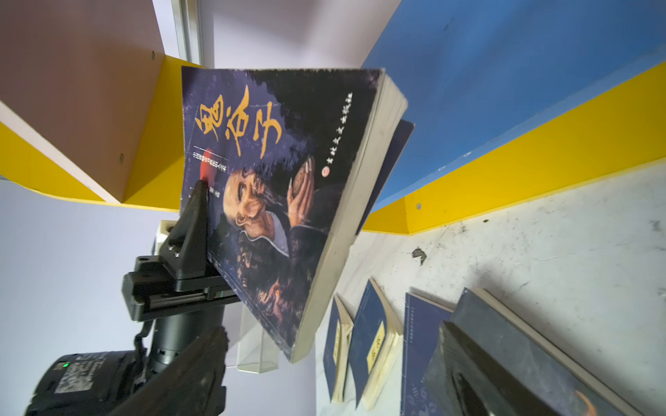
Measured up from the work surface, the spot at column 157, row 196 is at 36.9 centimeters.
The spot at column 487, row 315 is 3.6 centimeters above the work surface.
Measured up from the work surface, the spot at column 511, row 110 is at 14.3 centimeters.
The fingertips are 24.5 centimeters off the work surface.
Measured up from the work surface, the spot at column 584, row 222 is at 0.0 centimeters.
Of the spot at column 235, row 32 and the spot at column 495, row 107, the spot at column 235, row 32 is higher.
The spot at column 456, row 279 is 0.0 centimeters above the work surface.
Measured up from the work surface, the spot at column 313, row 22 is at 20.6 centimeters.
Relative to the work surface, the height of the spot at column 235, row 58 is 31.6 centimeters.
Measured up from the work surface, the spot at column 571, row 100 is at 13.9 centimeters.
